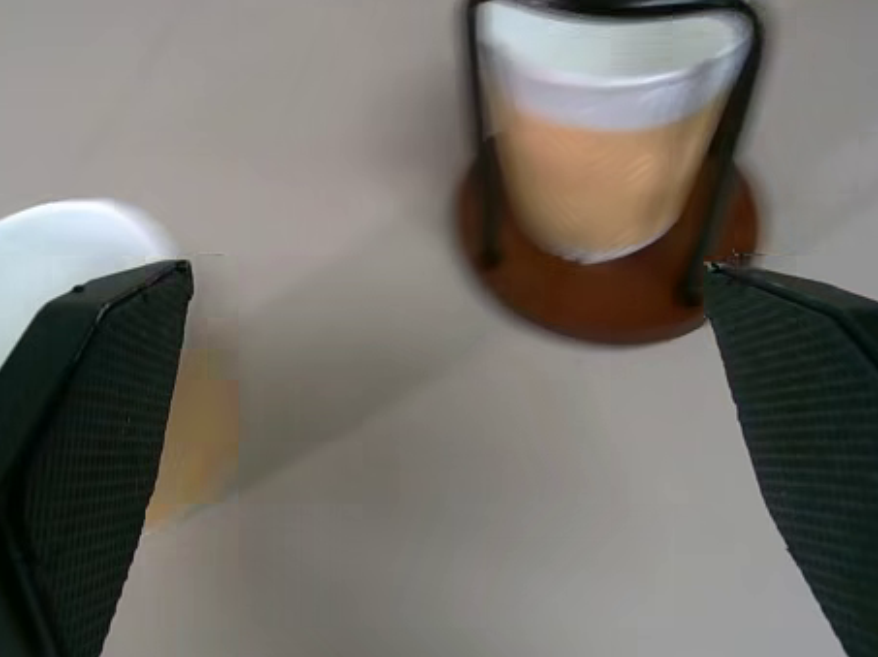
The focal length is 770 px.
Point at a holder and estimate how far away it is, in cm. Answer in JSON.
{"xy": [640, 297], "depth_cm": 24.4}
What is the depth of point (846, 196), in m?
0.26
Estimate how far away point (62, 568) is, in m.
0.07
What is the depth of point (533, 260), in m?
0.26
